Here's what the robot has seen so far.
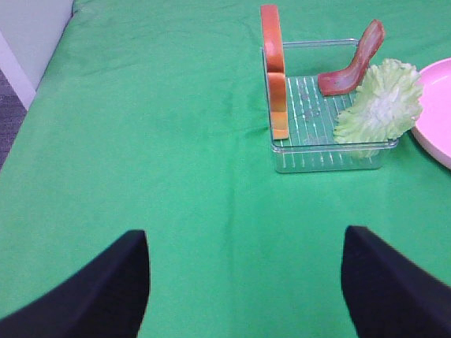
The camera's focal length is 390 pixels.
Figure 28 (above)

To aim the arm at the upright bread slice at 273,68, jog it 36 millimetres to the right and 12 millimetres up.
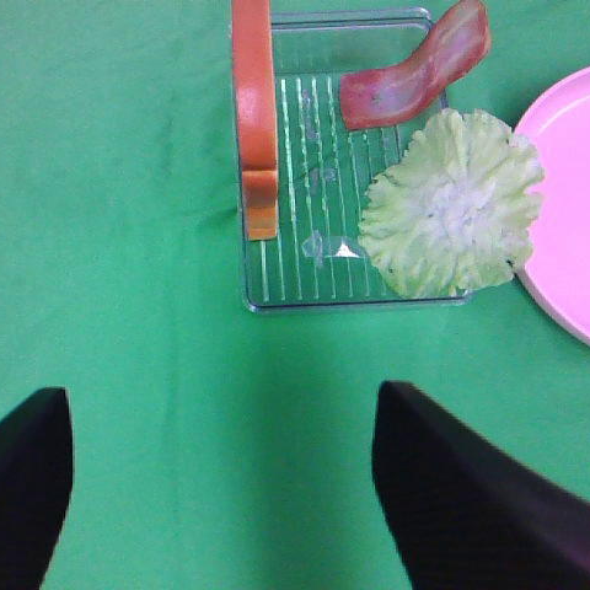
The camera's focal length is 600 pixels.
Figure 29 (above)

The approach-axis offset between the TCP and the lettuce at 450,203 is 250 millimetres.
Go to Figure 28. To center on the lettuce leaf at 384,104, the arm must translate right.
